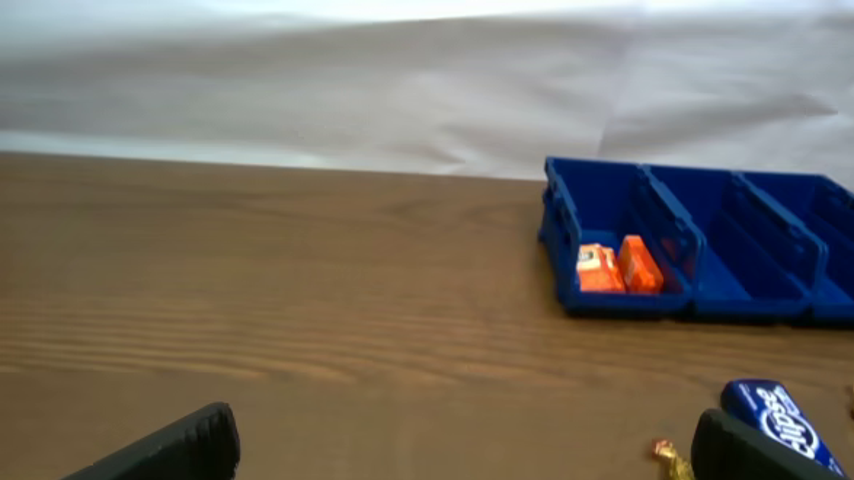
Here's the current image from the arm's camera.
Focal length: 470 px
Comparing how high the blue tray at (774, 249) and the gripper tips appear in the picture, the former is higher.
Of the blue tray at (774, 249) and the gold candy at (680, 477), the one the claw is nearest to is the gold candy.
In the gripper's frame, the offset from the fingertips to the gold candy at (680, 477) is 12.4 cm to the right, 16.1 cm down and 12.7 cm forward.
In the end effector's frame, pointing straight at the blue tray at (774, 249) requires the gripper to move down.
